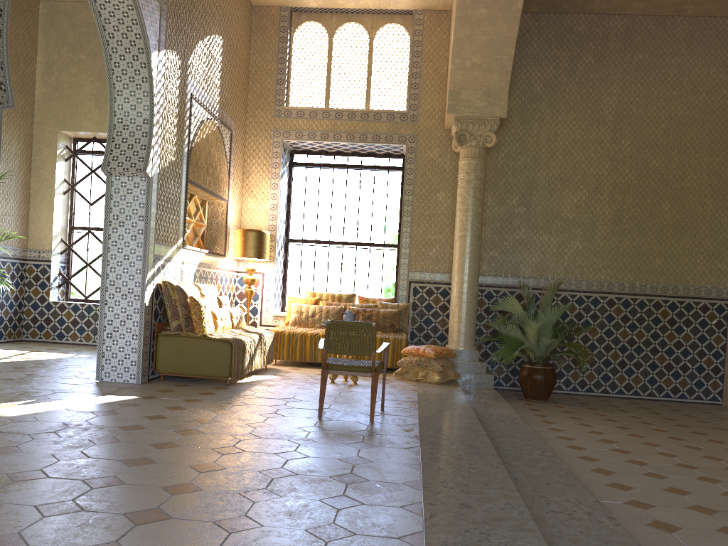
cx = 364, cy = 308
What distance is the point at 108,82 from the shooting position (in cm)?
931

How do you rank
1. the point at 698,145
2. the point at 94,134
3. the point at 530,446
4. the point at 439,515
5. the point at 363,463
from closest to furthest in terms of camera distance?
1. the point at 439,515
2. the point at 363,463
3. the point at 530,446
4. the point at 698,145
5. the point at 94,134

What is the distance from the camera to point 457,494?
4962 mm

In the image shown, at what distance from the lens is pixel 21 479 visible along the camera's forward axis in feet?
15.4

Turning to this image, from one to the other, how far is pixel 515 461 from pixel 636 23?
11215 mm

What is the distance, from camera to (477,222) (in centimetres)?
1311

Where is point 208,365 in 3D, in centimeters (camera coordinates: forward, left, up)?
(975, 241, -88)

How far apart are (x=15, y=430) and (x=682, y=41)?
1448 cm

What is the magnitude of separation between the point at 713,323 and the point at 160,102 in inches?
469

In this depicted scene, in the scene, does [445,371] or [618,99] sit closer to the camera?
[445,371]

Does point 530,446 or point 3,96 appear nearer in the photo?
point 3,96

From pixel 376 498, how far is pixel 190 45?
892cm

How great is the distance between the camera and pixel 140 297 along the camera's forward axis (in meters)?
9.41

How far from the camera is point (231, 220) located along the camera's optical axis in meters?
13.7

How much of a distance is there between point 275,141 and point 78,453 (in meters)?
10.2

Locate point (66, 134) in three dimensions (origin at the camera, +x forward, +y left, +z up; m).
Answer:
(15.04, 7.11, 4.14)

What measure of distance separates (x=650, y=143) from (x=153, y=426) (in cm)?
1198

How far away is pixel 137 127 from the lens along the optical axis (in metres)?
9.39

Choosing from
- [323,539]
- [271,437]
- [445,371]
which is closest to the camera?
[323,539]

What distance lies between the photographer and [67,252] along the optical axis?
606 inches

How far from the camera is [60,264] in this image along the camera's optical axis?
15110 millimetres

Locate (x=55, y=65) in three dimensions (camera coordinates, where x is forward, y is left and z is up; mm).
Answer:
(14698, 7212, 5676)

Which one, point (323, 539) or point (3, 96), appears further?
point (3, 96)
